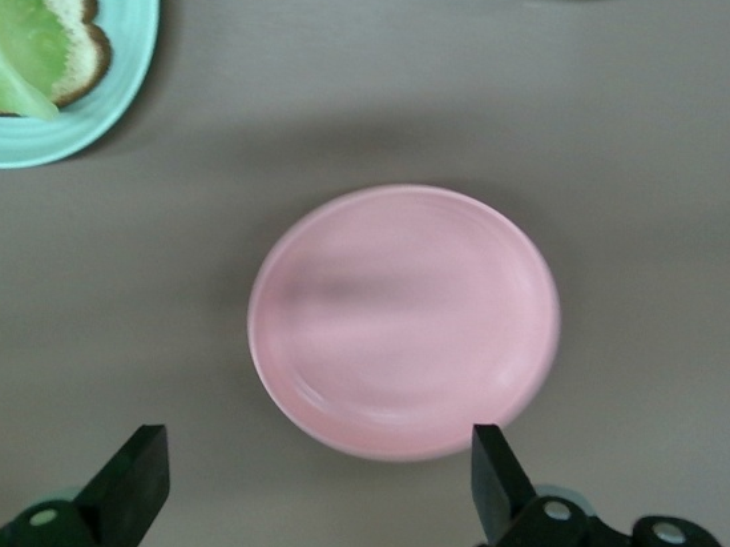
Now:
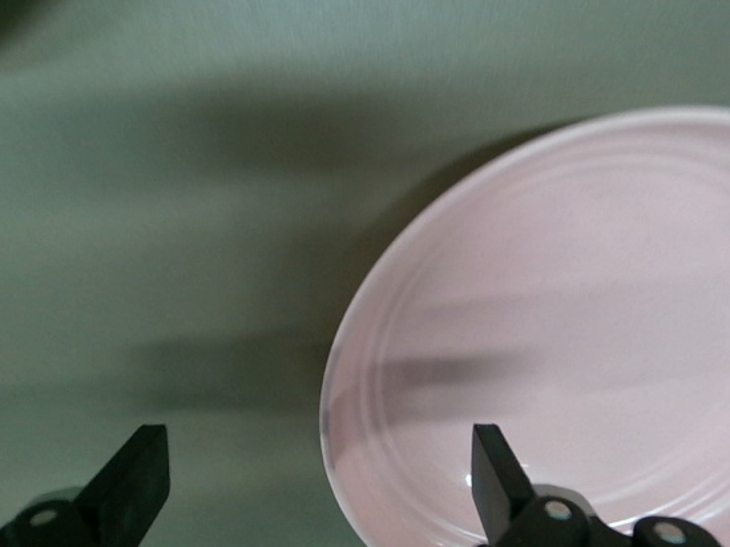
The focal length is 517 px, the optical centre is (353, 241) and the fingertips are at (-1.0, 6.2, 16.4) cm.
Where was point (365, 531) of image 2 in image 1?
[270, 388]
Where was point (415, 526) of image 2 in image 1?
[294, 387]
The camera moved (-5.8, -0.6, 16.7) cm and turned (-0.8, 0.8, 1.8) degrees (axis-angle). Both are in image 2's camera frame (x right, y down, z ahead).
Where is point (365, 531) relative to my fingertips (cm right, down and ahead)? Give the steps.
In image 1: (270, 388)
Lens distortion: small
Corrected for the turn = (270, 388) rotated by (0.8, -0.8, -1.8) degrees = (267, 383)
Disparity in y = 383 - 531 = -148 px
Pixels from centre = 383 - 241 = 142 px
Depth = (focal length * move down - pixels from centre * move ahead) / disparity = (517 * (-0.6) - 142 * 16.7) / (-148) = (-310.2 - 2371.4) / (-148) = -2681.6 / (-148) = 18.1 cm
Right of the camera = (x - centre x) * depth / focal length = (365 - 353) * 18.1 / 517 = 0.4 cm
Down from the camera = (y - centre y) * depth / focal length = (531 - 241) * 18.1 / 517 = 10.2 cm
Offset = (right, down, depth) - fingertips = (0.4, 10.2, 18.1) - (-1.0, 6.2, 16.4) = (1.4, 4.0, 1.7) cm
Between the fingers? no
